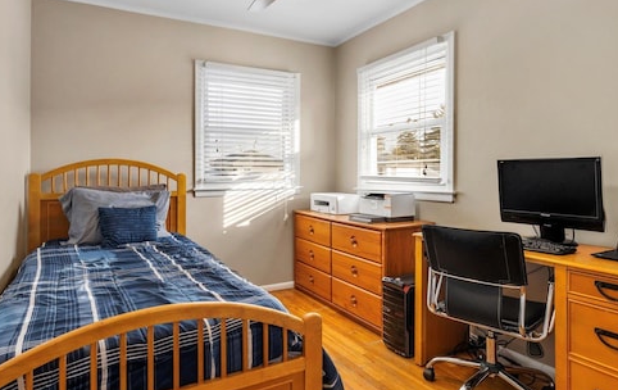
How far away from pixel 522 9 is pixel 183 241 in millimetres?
2624

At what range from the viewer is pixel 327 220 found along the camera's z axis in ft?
11.4

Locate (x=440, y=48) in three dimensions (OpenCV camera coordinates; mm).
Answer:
(964, -1091, 3069)

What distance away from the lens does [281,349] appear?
138cm

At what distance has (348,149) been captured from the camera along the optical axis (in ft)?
13.3

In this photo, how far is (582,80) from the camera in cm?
229

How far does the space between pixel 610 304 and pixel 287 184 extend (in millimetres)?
2732

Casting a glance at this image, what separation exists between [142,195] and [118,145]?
58 centimetres

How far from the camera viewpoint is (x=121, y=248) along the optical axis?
2497 mm

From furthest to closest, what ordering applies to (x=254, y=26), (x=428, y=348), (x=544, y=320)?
1. (x=254, y=26)
2. (x=428, y=348)
3. (x=544, y=320)

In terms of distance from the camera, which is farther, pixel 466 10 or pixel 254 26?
pixel 254 26

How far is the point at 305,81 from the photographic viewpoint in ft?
13.3

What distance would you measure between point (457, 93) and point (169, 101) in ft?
7.54

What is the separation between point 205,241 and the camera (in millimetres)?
3564

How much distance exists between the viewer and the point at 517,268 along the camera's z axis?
1902mm

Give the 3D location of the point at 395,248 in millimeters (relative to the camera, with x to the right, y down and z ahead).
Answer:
(611, 382, 2945)

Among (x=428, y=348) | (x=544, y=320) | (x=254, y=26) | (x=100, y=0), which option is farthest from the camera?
(x=254, y=26)

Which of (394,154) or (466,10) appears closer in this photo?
(466,10)

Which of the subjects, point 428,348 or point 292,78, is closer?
point 428,348

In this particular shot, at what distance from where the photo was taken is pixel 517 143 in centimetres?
260

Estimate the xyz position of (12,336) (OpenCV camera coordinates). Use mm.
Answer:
(-891, 425, 1124)

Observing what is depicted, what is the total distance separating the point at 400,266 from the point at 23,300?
234cm

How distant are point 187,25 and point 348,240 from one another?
7.63ft
